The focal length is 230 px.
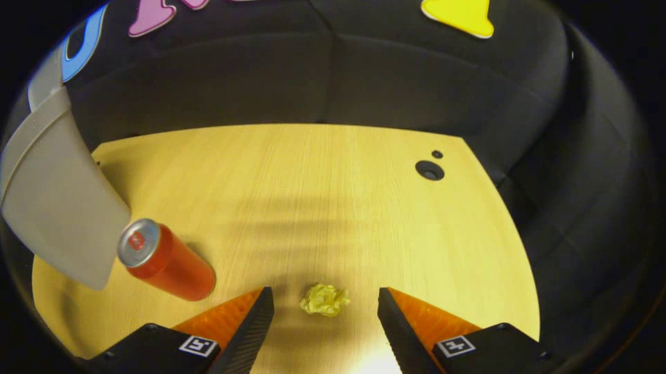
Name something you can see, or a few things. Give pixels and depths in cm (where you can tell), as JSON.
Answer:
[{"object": "yellow crumpled paper", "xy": [325, 299], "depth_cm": 18.3}, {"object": "wooden desk", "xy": [322, 196], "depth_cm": 30.4}, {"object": "red pop can", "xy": [166, 260], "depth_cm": 12.6}, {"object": "bin", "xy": [56, 196]}]

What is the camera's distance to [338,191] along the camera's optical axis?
0.313 m

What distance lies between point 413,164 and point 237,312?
14.17 inches

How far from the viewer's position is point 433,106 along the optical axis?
1.327 feet

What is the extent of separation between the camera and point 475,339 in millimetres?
56

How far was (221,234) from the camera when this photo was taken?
24.6cm

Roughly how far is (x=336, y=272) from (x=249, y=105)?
0.390 meters

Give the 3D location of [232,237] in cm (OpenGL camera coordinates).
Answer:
(-12.4, -7.0, -24.4)

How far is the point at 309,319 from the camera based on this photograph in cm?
18.0

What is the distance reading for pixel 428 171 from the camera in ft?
1.179

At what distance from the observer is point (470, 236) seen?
26.2cm

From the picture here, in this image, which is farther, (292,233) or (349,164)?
(349,164)

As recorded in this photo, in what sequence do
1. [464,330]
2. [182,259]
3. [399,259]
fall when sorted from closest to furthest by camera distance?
[464,330] < [182,259] < [399,259]

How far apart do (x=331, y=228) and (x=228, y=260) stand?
13.3 centimetres

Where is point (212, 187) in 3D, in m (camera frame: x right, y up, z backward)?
(-0.187, 0.002, -0.305)

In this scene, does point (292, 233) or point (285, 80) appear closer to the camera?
point (292, 233)

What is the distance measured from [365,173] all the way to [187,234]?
0.918 ft

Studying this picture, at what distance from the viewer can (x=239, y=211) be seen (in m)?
0.275
